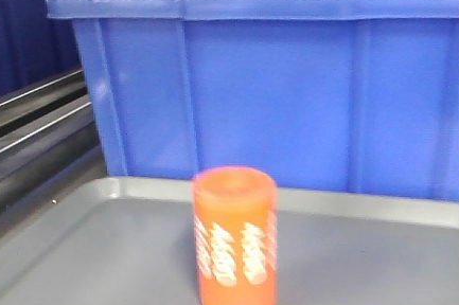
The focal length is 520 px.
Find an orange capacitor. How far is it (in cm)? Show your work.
Position in the image: (236, 246)
Opposite edges: (196, 246), (276, 246)
Apparent span = 276 - 196 = 80 px
Physical span ≈ 4.7 cm
Distance from the camera = focal length * physical span / apparent span = 520 * 4.7 / 80 = 30.6 cm
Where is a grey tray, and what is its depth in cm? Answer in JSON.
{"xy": [433, 263], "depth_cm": 36.6}
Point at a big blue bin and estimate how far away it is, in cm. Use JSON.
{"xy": [348, 93], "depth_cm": 40.4}
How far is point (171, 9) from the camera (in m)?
0.38
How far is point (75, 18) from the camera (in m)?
0.40
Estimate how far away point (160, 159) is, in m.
0.47
